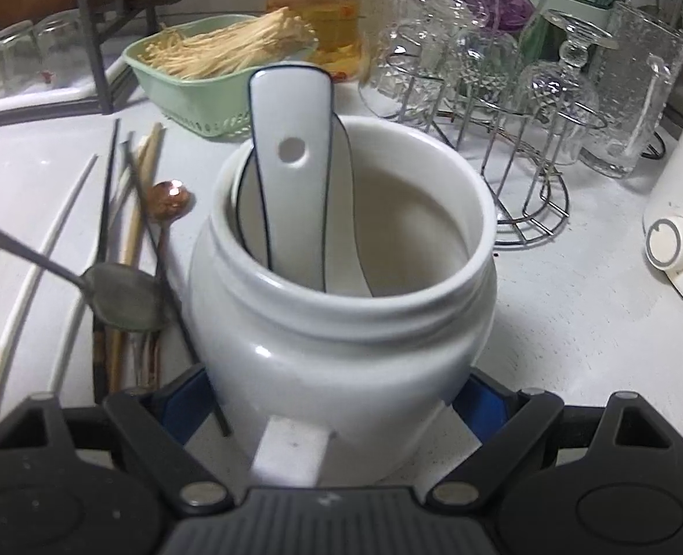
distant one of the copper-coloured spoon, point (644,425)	copper-coloured spoon
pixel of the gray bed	Not visible.
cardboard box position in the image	No cardboard box in this image.
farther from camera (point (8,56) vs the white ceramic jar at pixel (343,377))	point (8,56)
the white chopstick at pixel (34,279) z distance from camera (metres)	0.214
